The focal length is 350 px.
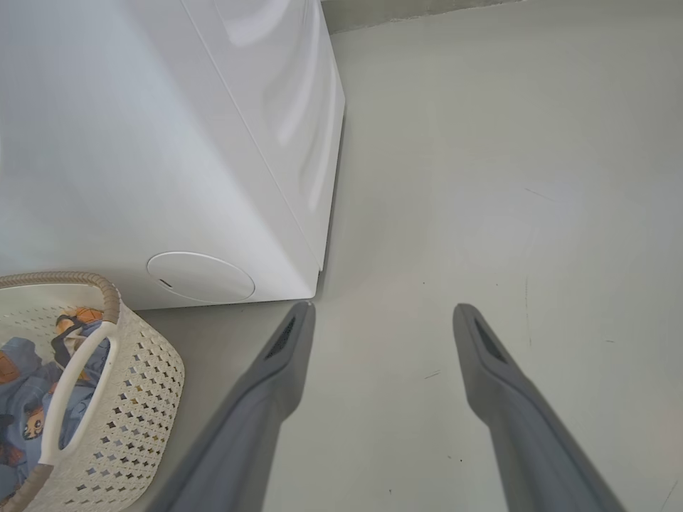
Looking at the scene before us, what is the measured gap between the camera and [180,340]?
44.4cm

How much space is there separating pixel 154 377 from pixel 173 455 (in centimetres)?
8.2

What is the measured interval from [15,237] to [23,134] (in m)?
0.152

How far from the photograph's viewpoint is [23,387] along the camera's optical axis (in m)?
0.373

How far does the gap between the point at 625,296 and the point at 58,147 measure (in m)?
0.504

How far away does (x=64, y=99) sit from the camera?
22.4cm

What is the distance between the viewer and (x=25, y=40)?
194mm

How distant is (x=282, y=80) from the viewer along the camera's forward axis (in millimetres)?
369

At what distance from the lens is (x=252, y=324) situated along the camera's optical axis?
43.2cm

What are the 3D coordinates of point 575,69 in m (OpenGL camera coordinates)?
(0.411, 0.330, -0.581)

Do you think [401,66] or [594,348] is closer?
[594,348]

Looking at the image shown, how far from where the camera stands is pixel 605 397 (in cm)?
29.0

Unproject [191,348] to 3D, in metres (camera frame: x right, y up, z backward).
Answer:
(-0.176, -0.109, -0.434)

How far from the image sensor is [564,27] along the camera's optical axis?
2.212 ft

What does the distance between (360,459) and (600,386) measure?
22.5cm

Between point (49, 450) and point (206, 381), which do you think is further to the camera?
point (206, 381)

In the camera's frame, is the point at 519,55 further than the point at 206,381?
Yes

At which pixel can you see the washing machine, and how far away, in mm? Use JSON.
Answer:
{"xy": [131, 143], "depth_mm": 246}
